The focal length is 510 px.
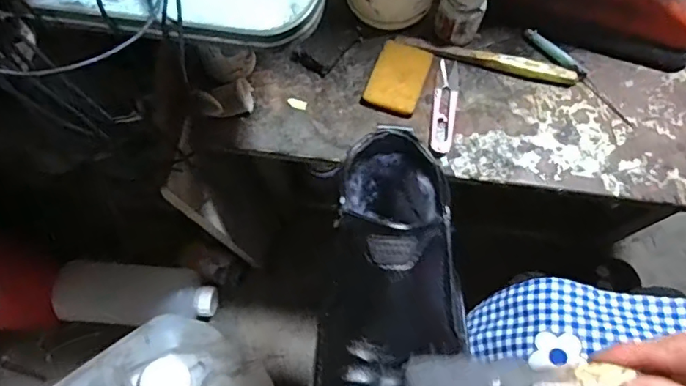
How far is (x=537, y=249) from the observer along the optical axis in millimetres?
772

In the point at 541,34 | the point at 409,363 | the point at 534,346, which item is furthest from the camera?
the point at 541,34

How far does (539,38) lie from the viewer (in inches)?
19.79

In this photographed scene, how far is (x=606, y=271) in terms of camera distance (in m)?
0.745

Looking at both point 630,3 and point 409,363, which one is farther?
point 630,3

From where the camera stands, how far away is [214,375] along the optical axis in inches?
20.72

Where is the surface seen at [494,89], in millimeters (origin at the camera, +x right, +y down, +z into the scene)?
(149, -101, 494)

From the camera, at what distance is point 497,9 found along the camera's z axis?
0.498 meters

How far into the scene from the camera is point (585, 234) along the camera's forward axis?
75.5 centimetres

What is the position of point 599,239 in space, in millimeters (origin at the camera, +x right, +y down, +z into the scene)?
(387, 70, 751)

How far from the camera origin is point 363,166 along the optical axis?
14.89 inches

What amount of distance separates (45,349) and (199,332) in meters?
0.343

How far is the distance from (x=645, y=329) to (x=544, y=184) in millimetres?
152

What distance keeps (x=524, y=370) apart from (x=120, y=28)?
303mm

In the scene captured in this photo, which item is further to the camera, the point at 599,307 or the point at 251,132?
the point at 251,132

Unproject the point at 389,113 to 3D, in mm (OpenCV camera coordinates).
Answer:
(45, -76, 485)

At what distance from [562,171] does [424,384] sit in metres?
0.277

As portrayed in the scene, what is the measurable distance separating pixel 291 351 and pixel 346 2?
0.517 metres

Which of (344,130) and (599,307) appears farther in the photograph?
(344,130)

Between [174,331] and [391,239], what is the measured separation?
0.336 m

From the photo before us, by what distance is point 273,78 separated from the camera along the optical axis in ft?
1.629

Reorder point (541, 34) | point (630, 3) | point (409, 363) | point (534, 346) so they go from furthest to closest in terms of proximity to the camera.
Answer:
point (541, 34), point (630, 3), point (534, 346), point (409, 363)

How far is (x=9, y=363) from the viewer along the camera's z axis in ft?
2.508
